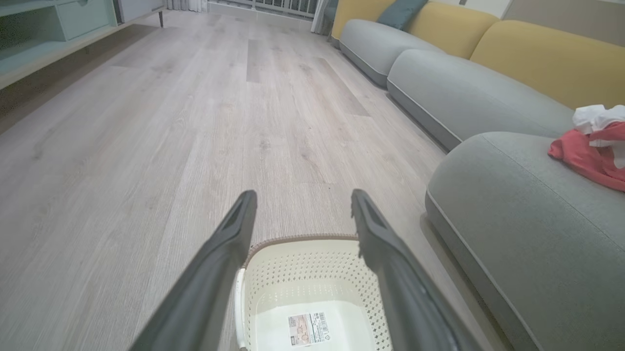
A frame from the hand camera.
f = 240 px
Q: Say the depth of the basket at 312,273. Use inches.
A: 20.9 in.
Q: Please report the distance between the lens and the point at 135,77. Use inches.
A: 48.7 in.
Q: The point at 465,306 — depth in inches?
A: 23.0 in.
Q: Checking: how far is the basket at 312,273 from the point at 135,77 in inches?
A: 54.0 in.
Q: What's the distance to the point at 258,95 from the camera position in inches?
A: 54.2 in.
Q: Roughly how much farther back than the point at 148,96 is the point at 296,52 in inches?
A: 51.2 in.
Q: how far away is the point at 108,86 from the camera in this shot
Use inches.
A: 43.7 in.
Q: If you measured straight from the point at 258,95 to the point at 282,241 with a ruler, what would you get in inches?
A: 43.3 in.
